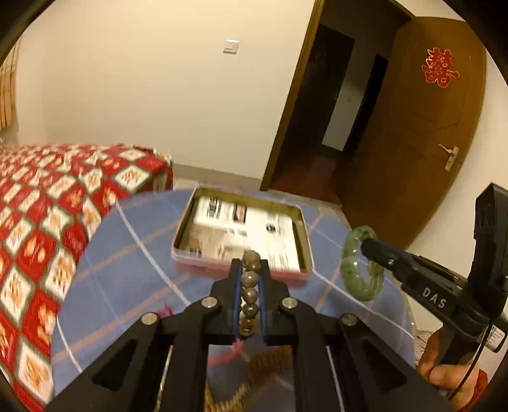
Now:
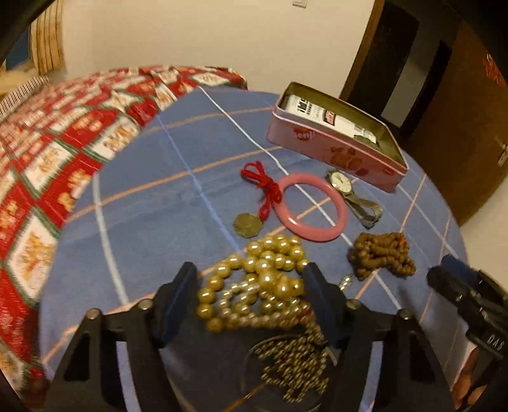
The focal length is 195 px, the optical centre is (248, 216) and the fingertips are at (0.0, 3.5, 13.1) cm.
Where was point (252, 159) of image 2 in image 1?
[161, 300]
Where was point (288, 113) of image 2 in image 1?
[184, 254]
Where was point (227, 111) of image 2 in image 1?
[141, 238]
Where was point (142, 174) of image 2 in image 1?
[87, 324]
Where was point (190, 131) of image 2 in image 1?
[113, 272]
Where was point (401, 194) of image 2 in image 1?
[315, 282]
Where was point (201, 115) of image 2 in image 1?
[119, 250]
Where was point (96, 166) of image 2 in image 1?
[54, 304]
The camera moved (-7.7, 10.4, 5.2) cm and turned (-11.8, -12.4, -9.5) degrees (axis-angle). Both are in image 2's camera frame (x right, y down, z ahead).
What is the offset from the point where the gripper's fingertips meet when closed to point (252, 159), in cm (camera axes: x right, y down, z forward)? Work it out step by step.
In image 1: (161, 300)
Lens distortion: too large to triangulate
Depth by eye: about 20.2 cm
Right of the camera: about 0.4 cm
Down from the camera: about -6.1 cm
From the fingertips = (right, down, depth) - fingertips = (0.4, -6.1, 20.2) - (0.0, 3.5, 13.1) = (0.4, -9.6, 7.1) cm
Between the fingers? no
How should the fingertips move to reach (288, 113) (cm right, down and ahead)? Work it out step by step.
In image 1: (184, 254)
Lens distortion: too large to triangulate
Depth by eye: about 19.3 cm
Right of the camera: about 4.5 cm
Down from the camera: about -11.5 cm
From the fingertips = (right, down, depth) - fingertips = (4.5, -11.5, 19.3) - (0.0, 3.5, 13.1) = (4.5, -15.0, 6.2) cm
Between the fingers? no
